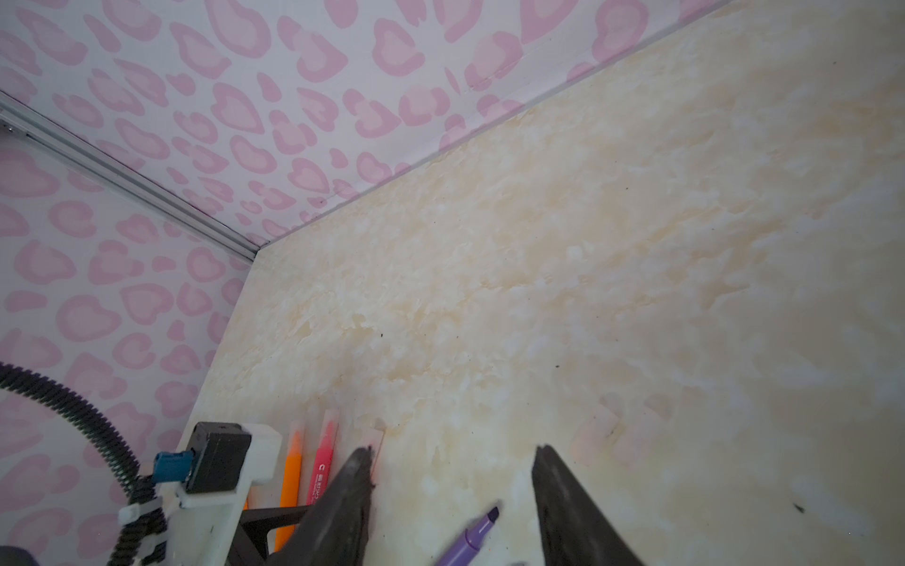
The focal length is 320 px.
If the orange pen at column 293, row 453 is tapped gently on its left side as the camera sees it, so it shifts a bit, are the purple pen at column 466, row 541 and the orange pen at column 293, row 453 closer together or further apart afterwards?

closer together

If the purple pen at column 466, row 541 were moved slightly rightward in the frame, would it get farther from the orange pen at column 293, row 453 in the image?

yes

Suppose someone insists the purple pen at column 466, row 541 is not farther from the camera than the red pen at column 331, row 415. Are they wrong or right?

right

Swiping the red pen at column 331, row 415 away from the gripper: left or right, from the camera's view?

left

